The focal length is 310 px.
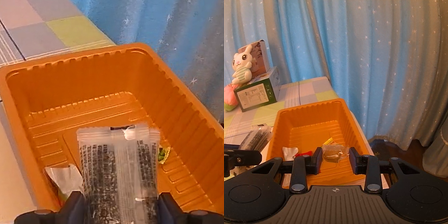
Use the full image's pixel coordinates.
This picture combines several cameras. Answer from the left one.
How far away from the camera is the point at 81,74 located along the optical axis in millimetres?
414

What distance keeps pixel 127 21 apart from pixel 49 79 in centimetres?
59.2

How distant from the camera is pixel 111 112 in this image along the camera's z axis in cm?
43.0

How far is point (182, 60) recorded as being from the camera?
1.175m

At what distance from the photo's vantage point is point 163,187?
1.170 ft

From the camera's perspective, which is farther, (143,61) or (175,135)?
(143,61)

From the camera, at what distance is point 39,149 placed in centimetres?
36.7

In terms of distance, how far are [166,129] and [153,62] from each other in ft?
0.306

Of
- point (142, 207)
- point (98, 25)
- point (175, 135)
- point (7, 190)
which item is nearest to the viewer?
point (142, 207)

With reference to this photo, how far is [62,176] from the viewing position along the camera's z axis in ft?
1.040

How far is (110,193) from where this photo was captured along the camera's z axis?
0.150 meters

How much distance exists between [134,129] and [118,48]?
0.274 metres

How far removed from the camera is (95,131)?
171 mm

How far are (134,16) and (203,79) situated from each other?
1.513 feet

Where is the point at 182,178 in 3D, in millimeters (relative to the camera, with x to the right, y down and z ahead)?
(86, 81, 369)

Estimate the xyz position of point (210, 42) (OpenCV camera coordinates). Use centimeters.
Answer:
(36.2, -26.1, 110.5)

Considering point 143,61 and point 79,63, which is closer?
point 79,63
